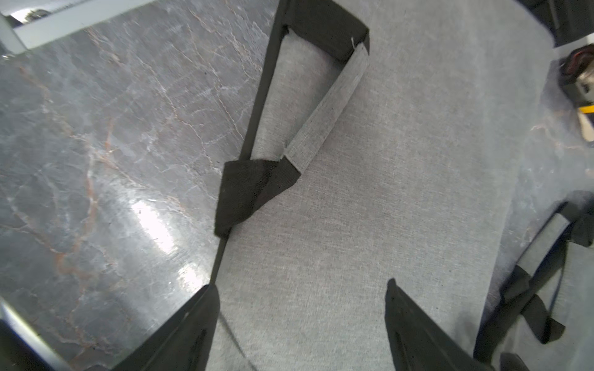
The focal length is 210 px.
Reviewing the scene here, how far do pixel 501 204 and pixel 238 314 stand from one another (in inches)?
10.94

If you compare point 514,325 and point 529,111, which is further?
point 514,325

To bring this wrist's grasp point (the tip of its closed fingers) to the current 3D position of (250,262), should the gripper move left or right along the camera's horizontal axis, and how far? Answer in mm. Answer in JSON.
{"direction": "left", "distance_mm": 34}

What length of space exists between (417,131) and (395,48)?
67 mm

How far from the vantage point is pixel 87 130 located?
0.480 feet

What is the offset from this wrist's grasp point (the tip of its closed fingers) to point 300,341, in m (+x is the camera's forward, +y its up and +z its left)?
(0.063, -0.064, -0.002)

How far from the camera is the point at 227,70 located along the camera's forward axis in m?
0.170

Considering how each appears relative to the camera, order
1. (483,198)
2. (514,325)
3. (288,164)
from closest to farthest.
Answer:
(288,164) < (483,198) < (514,325)

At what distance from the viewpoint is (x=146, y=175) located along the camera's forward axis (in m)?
0.158

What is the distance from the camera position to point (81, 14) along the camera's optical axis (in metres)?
0.144

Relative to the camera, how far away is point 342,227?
0.165 metres

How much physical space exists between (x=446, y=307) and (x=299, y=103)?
0.758 ft

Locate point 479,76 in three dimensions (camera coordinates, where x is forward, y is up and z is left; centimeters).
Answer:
(19.9, 9.5, -17.5)

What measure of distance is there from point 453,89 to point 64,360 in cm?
37.3

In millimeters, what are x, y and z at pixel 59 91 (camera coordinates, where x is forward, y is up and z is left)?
(141, 58, 163)

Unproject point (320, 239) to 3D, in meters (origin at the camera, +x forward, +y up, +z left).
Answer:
(0.160, -0.042, -0.018)

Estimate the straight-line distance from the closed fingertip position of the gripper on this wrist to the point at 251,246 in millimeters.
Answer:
62

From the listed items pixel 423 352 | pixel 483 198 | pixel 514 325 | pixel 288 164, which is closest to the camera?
pixel 423 352

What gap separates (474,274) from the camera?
215 mm

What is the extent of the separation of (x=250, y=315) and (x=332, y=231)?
0.270ft

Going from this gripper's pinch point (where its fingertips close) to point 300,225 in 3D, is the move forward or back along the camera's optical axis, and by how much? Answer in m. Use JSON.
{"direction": "forward", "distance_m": 0.060}

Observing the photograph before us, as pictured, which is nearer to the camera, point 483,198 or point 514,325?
point 483,198

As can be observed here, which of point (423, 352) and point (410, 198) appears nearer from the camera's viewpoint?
point (423, 352)

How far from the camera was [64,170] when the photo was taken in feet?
0.472

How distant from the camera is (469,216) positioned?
0.679ft

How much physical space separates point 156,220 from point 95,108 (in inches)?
3.35

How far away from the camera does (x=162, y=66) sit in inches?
6.18
